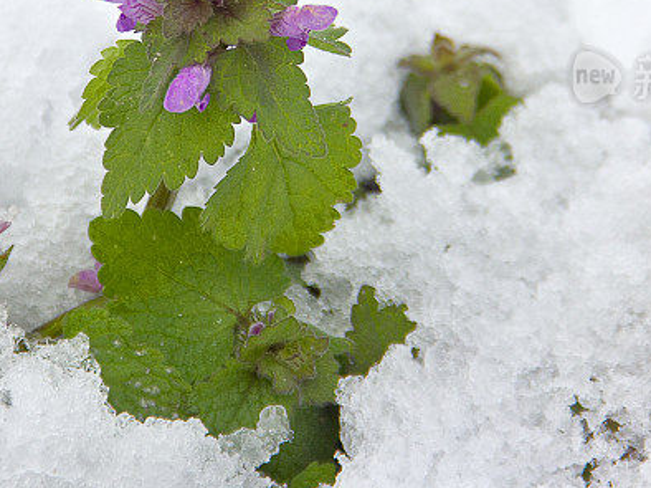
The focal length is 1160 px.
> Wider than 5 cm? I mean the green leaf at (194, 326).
no
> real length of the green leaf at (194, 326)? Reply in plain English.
Roughly 3.7 cm at its longest.
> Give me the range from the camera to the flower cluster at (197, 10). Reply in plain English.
It's roughly 13.8 cm from the lens.
